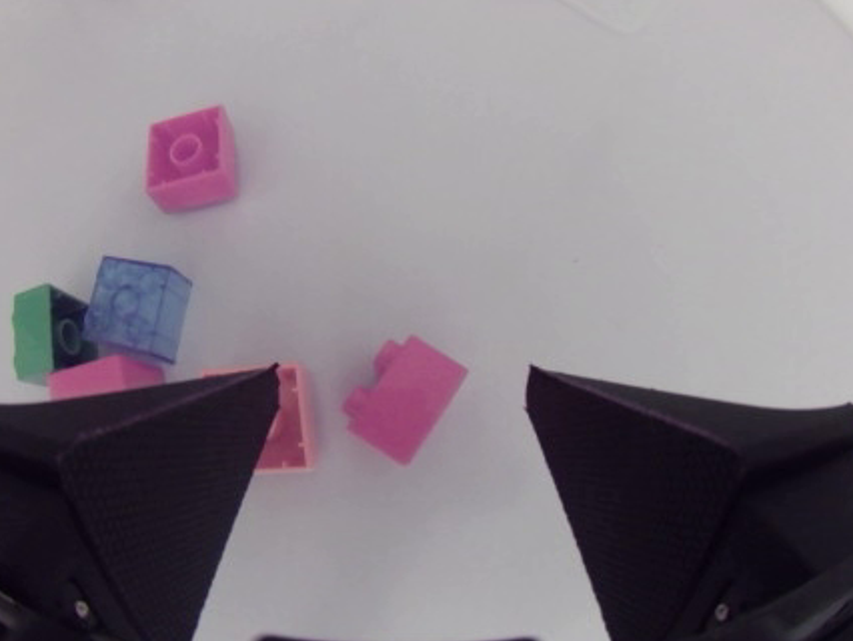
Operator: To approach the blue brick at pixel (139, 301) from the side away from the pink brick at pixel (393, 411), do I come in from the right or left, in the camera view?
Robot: left
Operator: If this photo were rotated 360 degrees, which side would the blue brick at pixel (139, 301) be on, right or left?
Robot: left
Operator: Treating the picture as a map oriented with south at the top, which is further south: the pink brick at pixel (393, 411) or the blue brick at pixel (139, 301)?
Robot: the blue brick
